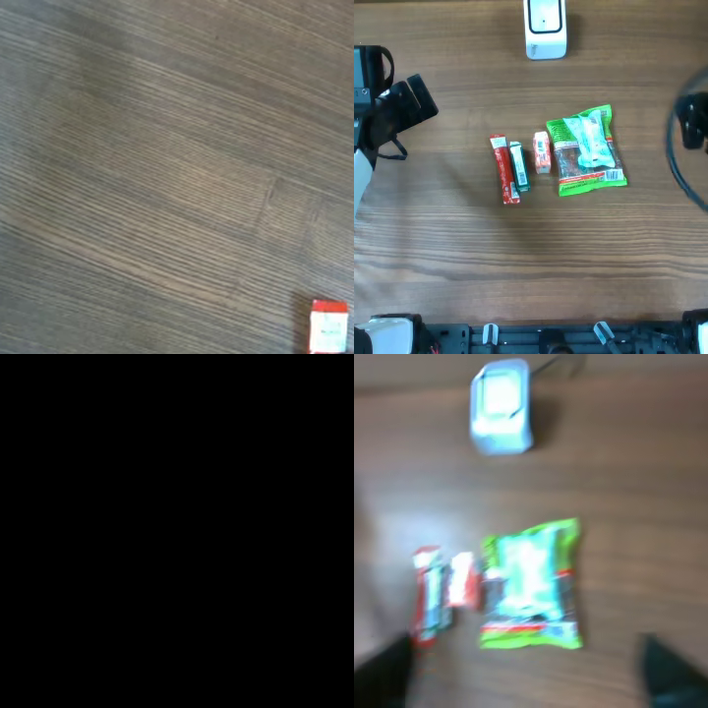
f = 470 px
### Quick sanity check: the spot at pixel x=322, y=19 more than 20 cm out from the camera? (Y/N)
Y

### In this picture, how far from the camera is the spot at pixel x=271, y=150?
32.3 cm

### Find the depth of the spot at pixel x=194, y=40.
32.1 cm

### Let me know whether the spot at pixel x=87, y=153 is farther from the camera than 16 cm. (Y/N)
Y

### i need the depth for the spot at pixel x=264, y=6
33.5 cm

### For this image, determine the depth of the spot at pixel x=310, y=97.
33.4 cm

